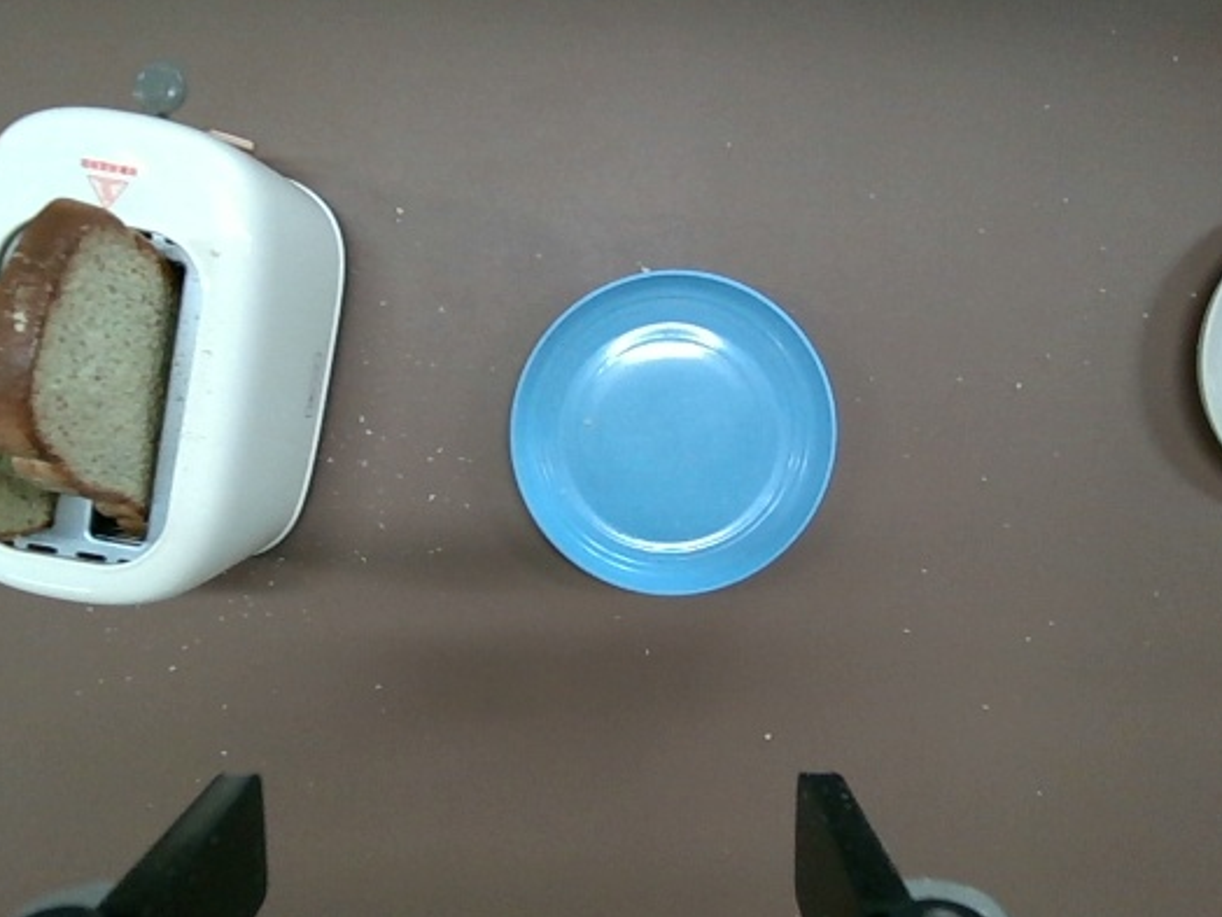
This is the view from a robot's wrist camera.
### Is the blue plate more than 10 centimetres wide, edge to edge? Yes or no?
yes

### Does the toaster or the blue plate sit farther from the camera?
the blue plate

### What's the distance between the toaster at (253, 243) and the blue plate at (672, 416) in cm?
about 26.8 centimetres

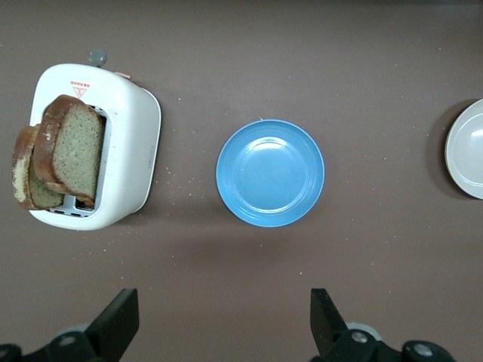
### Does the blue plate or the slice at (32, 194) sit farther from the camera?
the blue plate

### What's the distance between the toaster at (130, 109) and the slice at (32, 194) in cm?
about 15.3 centimetres

